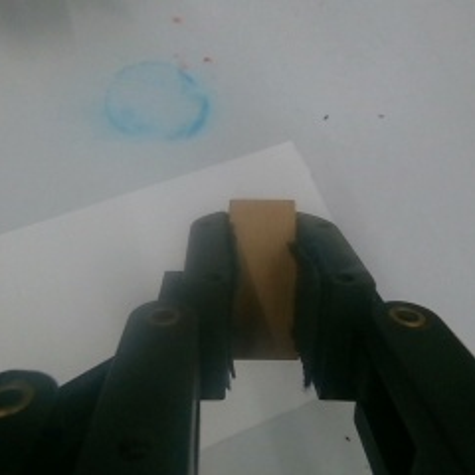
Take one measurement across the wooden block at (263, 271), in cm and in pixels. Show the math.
Actual span: about 3.7 cm
Edges: (261, 199), (266, 360)
Span in pixels = sqrt((266 - 261)^2 + (360 - 199)^2) = 161 px
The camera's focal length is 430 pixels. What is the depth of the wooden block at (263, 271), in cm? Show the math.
Depth = focal length * actual span / span in pixels = 430 * 3.7 / 161 = 9.9 cm
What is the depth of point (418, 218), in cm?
20.0
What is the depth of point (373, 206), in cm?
19.9
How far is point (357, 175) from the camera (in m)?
0.204
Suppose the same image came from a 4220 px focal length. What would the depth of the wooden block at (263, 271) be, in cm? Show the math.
Depth = focal length * actual span / span in pixels = 4220 * 3.7 / 161 = 97.0 cm
